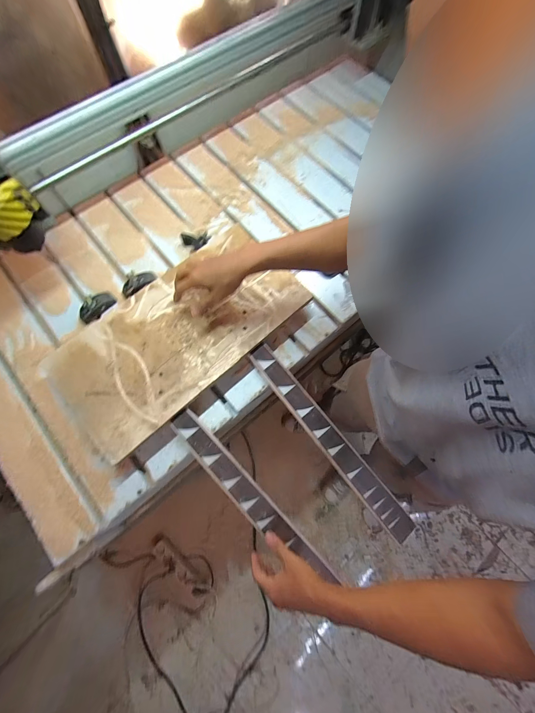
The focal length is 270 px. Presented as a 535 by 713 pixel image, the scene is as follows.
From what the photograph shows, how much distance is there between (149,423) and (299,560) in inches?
14.06

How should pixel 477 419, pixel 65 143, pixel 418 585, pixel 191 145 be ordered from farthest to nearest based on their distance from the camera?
pixel 191 145 > pixel 65 143 > pixel 418 585 > pixel 477 419

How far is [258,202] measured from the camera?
726 millimetres

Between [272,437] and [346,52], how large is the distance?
1381mm

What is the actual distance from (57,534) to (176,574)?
2.682 ft

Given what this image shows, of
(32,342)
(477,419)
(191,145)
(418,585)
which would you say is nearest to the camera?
(477,419)

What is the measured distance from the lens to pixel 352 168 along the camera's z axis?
0.77m

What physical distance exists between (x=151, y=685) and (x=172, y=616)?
0.641 ft

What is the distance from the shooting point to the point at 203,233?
68.7 centimetres

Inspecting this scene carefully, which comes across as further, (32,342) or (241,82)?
(241,82)

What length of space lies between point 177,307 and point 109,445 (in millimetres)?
293

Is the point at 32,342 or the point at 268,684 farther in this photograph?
the point at 268,684

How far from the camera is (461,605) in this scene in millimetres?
316

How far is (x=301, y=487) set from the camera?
124.7 cm

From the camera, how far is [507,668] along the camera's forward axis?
10.70 inches

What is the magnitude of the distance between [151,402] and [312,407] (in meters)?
0.32

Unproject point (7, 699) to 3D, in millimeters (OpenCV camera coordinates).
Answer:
(-907, 1197, 959)

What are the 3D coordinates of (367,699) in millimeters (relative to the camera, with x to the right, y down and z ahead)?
(375, 1291, 1035)

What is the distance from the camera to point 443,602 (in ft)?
1.08

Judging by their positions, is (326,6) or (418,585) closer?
(418,585)

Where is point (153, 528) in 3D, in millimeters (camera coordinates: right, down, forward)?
(-482, 724, 1158)

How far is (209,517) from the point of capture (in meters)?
1.21

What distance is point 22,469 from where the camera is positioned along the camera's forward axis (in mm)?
527
